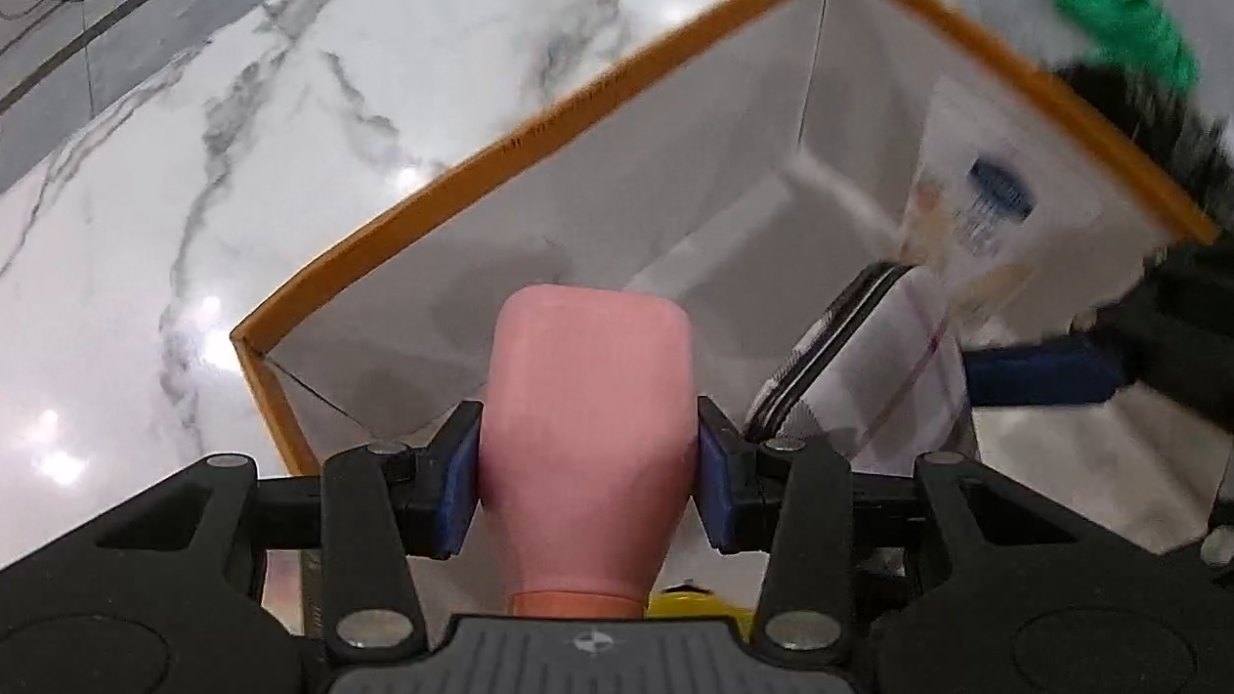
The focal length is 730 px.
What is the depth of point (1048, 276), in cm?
19.1
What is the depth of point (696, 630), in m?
0.062
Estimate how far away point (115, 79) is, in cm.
102.6
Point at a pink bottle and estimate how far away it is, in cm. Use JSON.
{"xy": [590, 395], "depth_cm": 12.3}
